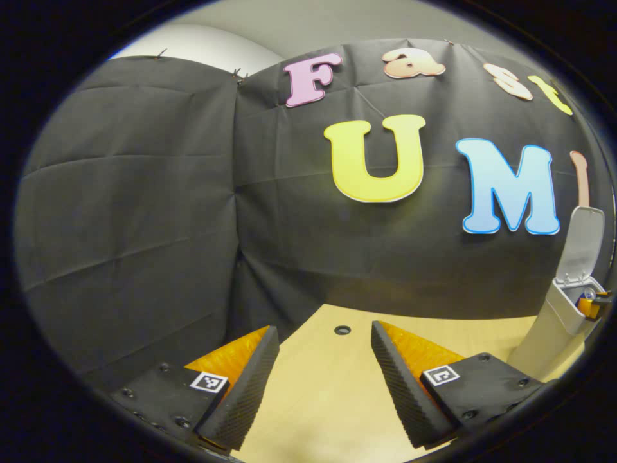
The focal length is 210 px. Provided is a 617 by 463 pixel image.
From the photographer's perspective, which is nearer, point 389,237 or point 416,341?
point 416,341

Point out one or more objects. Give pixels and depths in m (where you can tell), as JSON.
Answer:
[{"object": "black cloth wall", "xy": [164, 224], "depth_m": 0.665}, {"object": "wooden desktop", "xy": [326, 398]}, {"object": "bin", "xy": [556, 322]}]

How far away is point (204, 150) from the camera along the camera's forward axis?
32.03 inches

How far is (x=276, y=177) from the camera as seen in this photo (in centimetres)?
85.0

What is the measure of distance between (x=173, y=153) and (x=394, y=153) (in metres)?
0.872

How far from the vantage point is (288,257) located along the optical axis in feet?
2.863

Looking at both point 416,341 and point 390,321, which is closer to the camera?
point 416,341

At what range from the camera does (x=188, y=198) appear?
30.07 inches

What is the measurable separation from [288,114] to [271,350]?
963 millimetres

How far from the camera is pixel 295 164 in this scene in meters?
0.799

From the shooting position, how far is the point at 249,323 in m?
1.025

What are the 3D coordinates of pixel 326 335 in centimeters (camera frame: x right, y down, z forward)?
(6.2, 42.1, 64.8)

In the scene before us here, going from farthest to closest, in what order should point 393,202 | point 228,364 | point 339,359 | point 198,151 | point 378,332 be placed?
point 198,151 → point 393,202 → point 339,359 → point 378,332 → point 228,364

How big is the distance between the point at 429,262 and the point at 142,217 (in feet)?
3.411

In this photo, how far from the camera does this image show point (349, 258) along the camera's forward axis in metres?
0.745

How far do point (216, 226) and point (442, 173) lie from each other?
0.951 m

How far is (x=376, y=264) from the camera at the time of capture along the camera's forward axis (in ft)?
2.296

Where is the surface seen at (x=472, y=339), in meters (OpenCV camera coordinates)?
(0.568, 0.425, 0.445)
